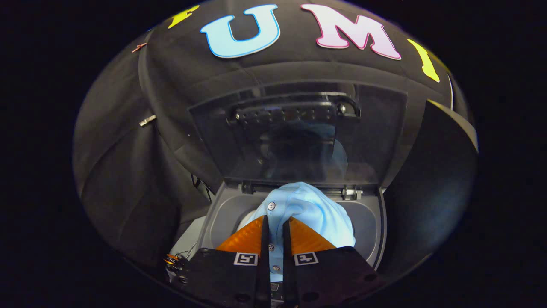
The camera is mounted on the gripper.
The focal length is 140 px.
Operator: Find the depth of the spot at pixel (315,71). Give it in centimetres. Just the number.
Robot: 37.2
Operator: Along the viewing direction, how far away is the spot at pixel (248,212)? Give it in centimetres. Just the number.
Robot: 32.7
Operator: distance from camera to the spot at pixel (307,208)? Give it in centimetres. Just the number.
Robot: 14.4
